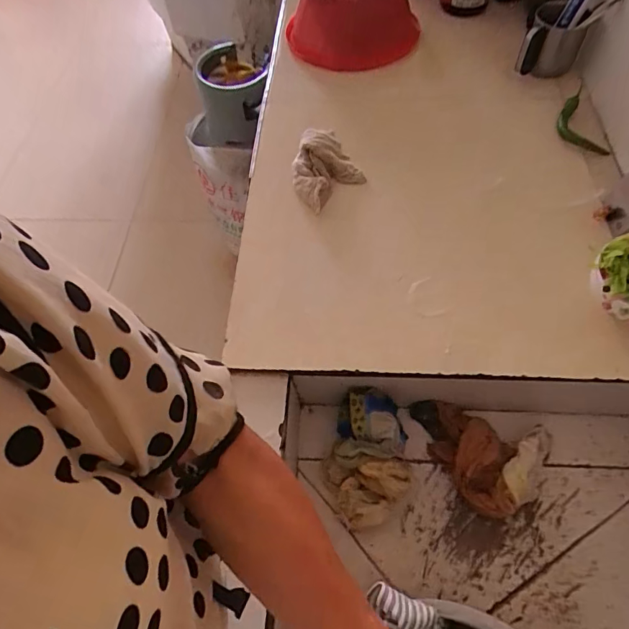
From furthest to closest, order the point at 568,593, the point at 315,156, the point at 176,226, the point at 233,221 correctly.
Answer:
the point at 176,226, the point at 233,221, the point at 315,156, the point at 568,593

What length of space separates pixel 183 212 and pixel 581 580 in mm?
1690

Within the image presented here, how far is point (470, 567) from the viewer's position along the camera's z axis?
631mm

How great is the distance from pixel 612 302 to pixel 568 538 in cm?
33.6

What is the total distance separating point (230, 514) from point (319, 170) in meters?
0.66

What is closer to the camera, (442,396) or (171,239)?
(442,396)

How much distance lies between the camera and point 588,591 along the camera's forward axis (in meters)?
0.60

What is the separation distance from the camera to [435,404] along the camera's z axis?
0.71 metres

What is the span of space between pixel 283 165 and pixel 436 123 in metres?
0.35

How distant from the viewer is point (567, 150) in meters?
0.89

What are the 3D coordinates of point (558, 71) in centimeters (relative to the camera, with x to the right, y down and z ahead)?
(54.7, -54.5, 101.7)

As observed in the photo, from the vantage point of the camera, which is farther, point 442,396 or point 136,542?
point 442,396

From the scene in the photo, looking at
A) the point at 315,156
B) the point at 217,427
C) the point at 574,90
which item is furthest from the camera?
the point at 574,90

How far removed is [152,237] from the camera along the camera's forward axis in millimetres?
2009

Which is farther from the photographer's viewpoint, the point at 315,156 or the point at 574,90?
the point at 574,90

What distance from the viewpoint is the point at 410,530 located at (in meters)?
0.67

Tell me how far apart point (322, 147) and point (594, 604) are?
2.652ft

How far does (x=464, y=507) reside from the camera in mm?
666

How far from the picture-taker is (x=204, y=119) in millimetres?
1259

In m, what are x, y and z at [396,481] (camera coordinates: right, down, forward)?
(0.115, 0.234, 0.634)

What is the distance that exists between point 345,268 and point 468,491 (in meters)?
0.40

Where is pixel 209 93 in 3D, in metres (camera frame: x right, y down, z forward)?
(-0.273, -0.574, 1.173)

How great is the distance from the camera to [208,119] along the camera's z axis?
1241 mm
